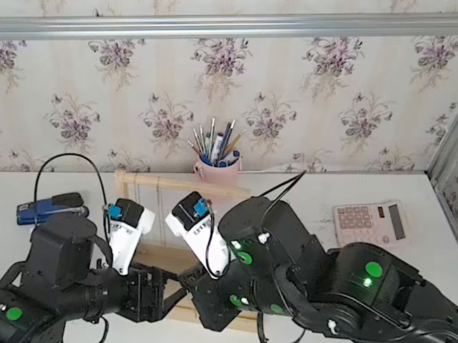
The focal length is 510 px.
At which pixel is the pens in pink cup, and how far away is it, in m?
(216, 149), 1.137 m
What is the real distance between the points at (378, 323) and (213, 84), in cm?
78.2
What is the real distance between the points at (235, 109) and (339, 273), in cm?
75.3
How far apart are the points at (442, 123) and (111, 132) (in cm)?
76.0
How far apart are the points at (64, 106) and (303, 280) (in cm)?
81.6
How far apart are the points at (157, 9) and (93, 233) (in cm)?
58.8
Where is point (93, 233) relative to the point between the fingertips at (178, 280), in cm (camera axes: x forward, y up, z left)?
-9.8, 6.2, 9.4
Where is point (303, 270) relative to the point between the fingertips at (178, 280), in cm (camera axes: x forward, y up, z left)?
-19.3, 3.0, -11.3
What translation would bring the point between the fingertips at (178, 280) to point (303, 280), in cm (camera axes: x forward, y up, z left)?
-19.5, 2.1, -11.4
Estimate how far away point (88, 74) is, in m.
1.06
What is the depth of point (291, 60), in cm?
106.6
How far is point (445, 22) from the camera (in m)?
0.97
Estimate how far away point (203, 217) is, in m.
0.55
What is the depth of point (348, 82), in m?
1.10
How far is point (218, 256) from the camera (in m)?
0.53
